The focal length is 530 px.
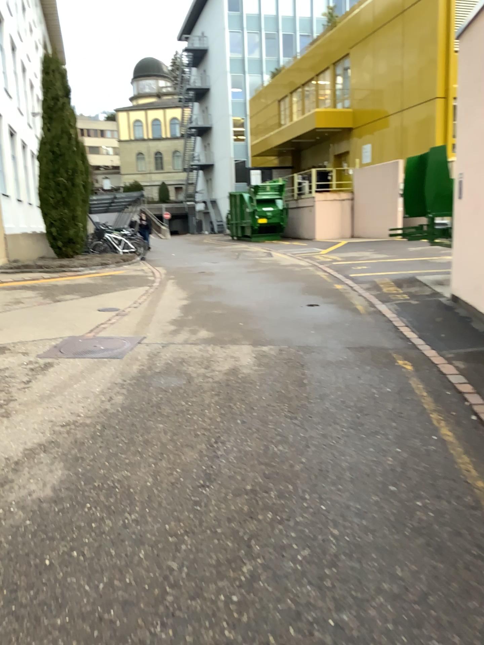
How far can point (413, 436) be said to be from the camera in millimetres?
3244

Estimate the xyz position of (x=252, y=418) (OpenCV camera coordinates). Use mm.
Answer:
(74, 683, 3525)

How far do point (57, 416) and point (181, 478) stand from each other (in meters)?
1.26

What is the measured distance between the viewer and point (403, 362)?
15.1 feet

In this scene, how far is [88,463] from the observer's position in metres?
2.93

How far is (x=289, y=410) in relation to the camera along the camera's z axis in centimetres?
365

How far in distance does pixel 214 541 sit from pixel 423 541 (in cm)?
89

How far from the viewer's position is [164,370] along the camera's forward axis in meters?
4.50

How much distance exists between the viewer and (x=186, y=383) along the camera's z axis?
4195 millimetres

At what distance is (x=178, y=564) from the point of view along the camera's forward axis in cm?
210

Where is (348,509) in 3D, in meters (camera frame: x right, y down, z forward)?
(0.50, 0.91, 2.48)

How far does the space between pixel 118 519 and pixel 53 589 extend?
0.47 metres

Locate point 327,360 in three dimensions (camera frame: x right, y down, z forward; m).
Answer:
(0.77, 0.40, 4.73)

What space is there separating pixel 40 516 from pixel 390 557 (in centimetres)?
156

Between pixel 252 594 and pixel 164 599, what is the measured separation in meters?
0.32

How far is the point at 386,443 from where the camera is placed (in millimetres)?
3145

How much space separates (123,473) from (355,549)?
4.14 feet

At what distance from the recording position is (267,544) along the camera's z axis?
2230mm
